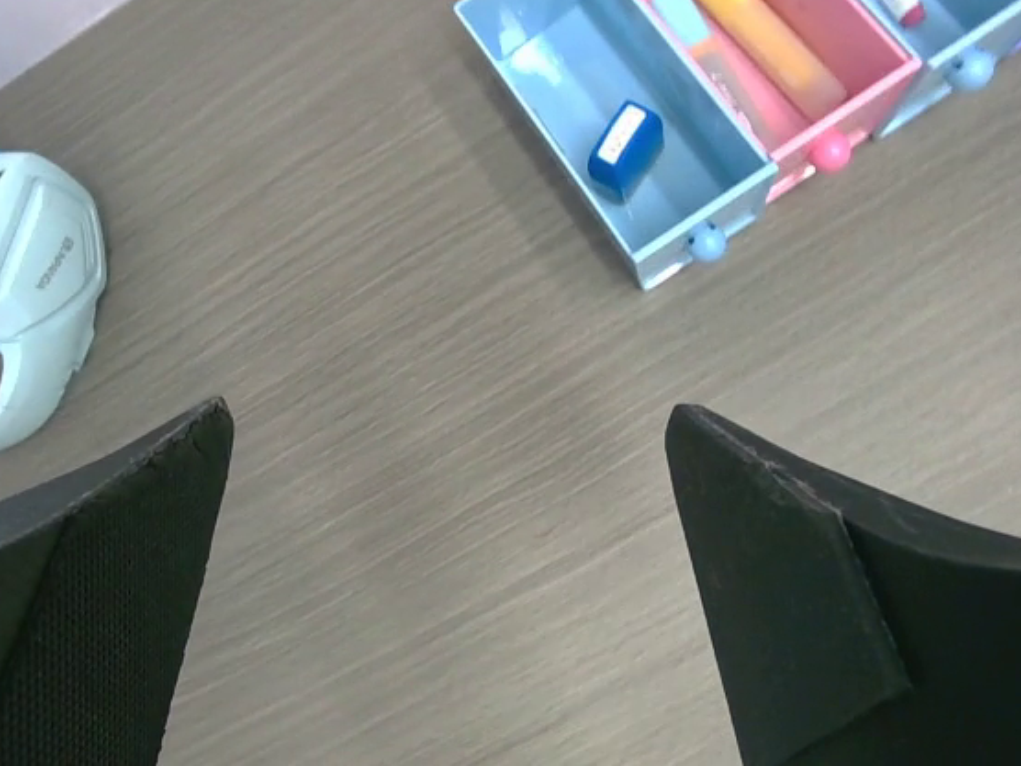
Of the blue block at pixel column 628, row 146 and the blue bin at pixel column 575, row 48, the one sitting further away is the blue bin.
